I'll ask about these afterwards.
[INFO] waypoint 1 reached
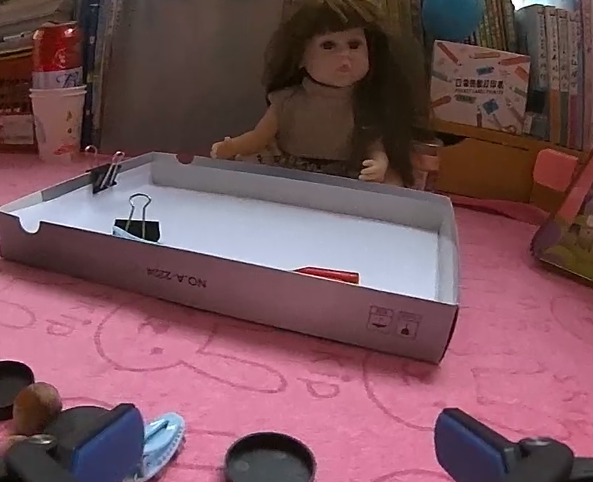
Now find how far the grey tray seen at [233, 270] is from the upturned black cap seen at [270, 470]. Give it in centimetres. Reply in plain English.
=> Going straight from the upturned black cap seen at [270, 470] to the grey tray seen at [233, 270] covers 11.9 centimetres.
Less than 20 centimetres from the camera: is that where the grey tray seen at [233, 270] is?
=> No
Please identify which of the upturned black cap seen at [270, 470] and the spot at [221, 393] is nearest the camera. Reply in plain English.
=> From the camera's viewpoint, the closer of the upturned black cap seen at [270, 470] and the spot at [221, 393] is the upturned black cap seen at [270, 470].
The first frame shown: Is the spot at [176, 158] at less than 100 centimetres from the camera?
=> Yes
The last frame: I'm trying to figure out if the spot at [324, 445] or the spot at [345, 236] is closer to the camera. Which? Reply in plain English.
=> From the camera's viewpoint, the closer of the spot at [324, 445] and the spot at [345, 236] is the spot at [324, 445].
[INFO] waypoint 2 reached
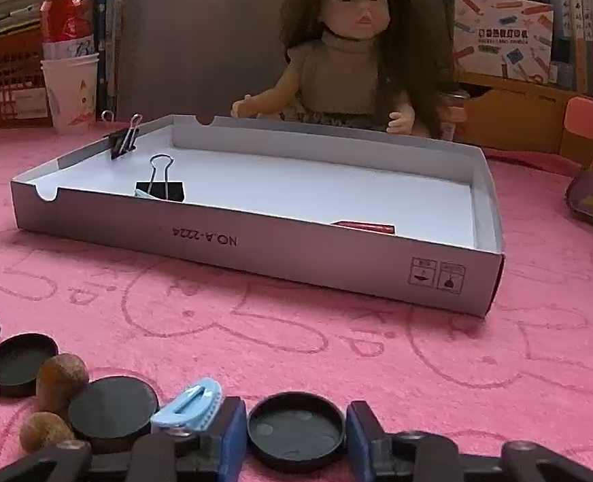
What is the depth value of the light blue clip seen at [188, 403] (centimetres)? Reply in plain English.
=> In camera coordinates, the light blue clip seen at [188, 403] has a depth of 16.7 centimetres.
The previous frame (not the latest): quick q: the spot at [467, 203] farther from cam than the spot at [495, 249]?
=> Yes
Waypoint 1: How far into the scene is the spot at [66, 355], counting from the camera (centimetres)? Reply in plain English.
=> Along the camera's viewing axis, the spot at [66, 355] is 22.6 centimetres out.
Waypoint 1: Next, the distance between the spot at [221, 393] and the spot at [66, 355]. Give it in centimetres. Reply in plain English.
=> Between the spot at [221, 393] and the spot at [66, 355], the distance is 8.1 centimetres.
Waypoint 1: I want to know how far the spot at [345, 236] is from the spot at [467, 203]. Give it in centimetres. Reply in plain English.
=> The distance of the spot at [345, 236] from the spot at [467, 203] is about 22.0 centimetres.
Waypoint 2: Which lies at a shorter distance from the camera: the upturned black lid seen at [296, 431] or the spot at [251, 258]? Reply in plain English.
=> Of the upturned black lid seen at [296, 431] and the spot at [251, 258], nearest the camera position is the upturned black lid seen at [296, 431].
